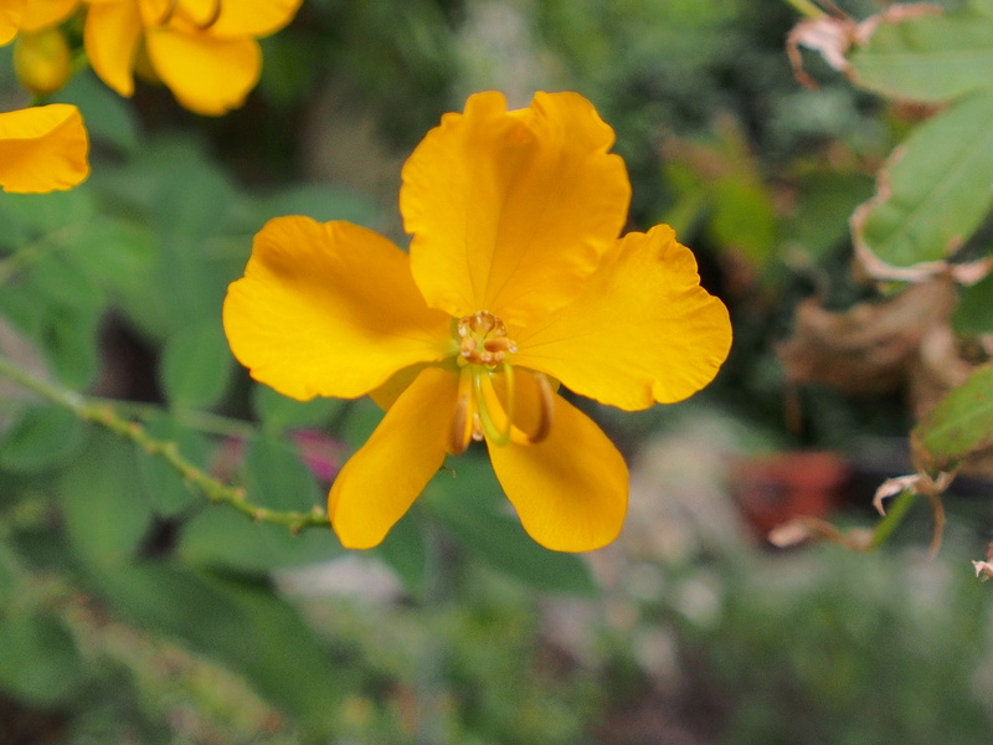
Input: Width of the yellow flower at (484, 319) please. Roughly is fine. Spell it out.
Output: Four centimetres.
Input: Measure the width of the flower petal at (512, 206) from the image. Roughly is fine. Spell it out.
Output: Two centimetres.
